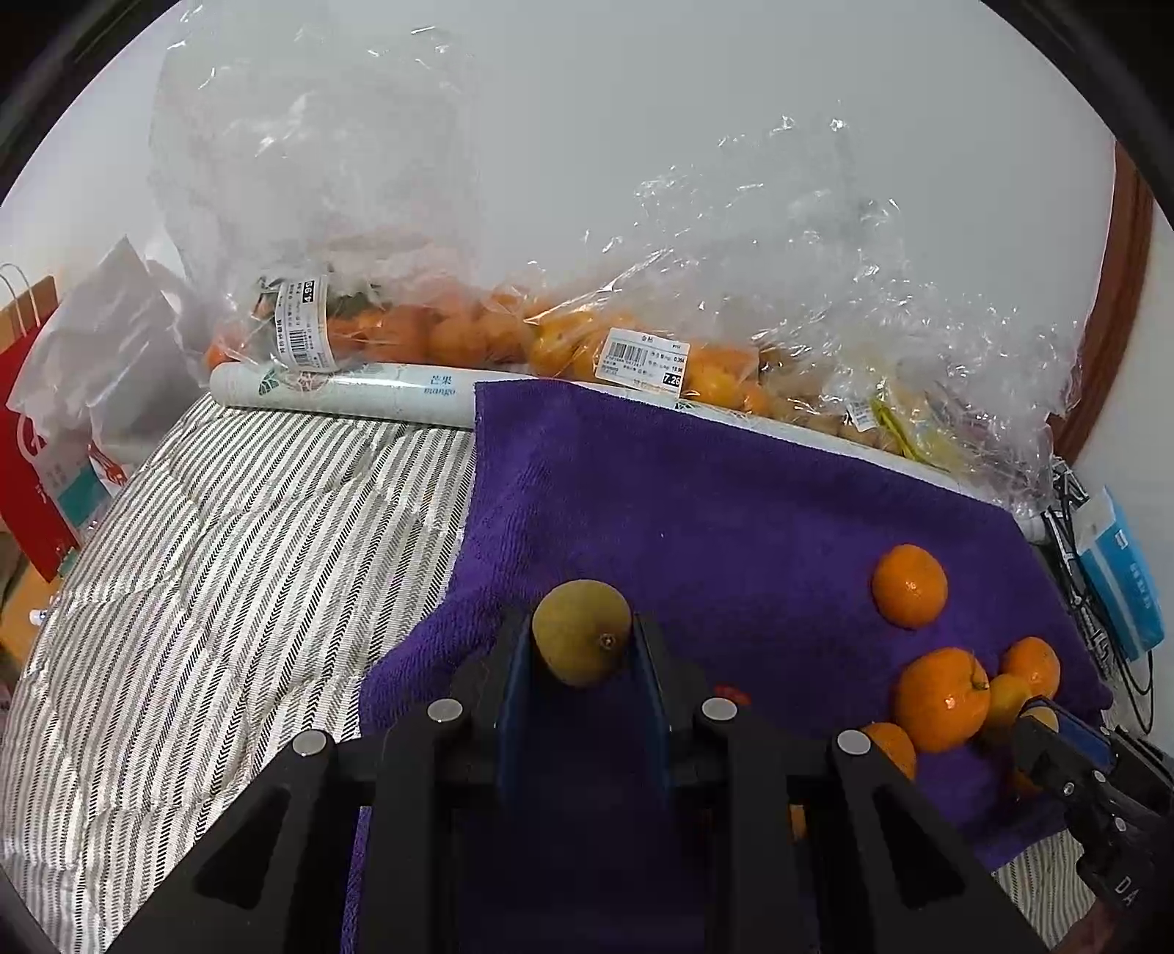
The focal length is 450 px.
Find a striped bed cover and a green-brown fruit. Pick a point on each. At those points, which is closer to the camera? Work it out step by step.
Striped bed cover: pixel (220, 550), depth ≈ 15.9 cm
Green-brown fruit: pixel (582, 632), depth ≈ 10.7 cm
Depths: 10.7 < 15.9
Answer: green-brown fruit
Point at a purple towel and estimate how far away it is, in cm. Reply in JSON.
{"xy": [660, 476], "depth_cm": 20.3}
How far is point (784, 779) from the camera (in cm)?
5.9
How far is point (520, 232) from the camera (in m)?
0.27
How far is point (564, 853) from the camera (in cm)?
8.6
